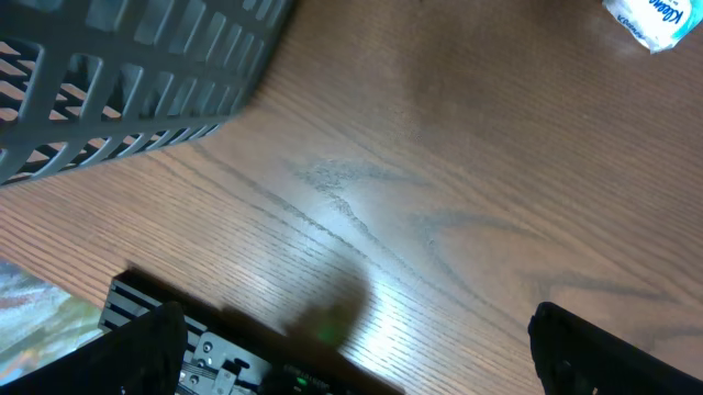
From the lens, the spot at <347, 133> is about 30.2 centimeters away.
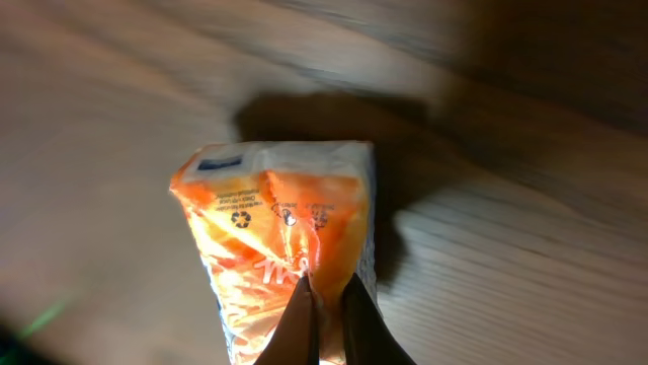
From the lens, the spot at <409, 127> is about 8.5 centimeters away.
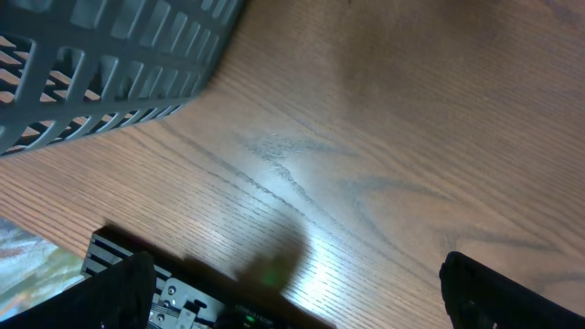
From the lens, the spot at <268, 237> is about 33.1 centimeters away.
